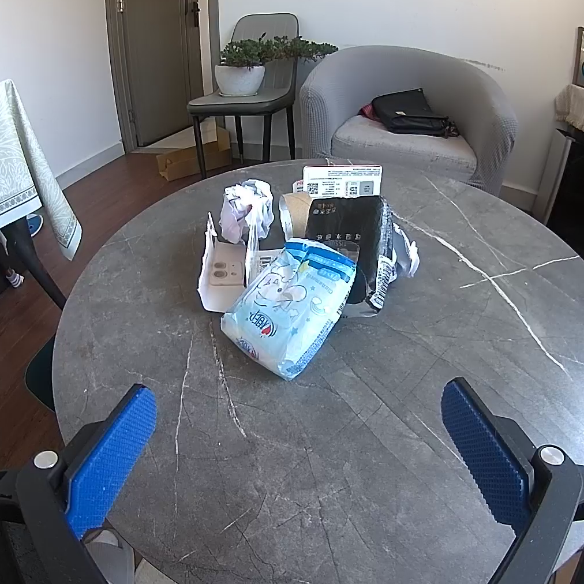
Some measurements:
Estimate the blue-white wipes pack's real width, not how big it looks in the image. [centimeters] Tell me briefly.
About 7.6 cm.
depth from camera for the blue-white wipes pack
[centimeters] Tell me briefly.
Looks like 18.8 cm.
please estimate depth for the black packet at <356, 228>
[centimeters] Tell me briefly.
Close to 21.3 cm.
